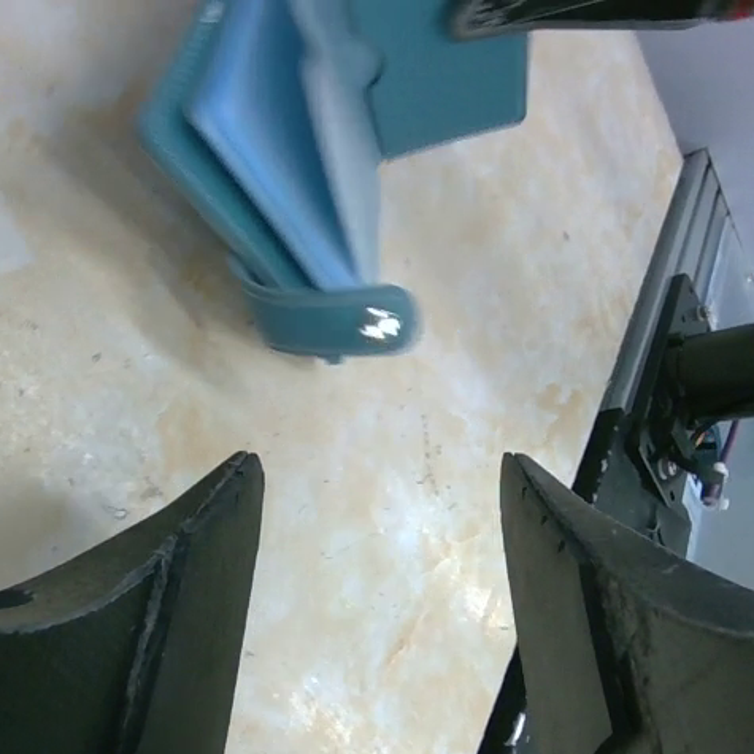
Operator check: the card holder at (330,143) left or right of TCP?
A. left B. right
A
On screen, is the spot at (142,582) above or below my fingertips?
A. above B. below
B
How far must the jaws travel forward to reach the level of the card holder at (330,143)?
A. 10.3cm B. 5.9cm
A
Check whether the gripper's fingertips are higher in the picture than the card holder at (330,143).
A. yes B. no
B
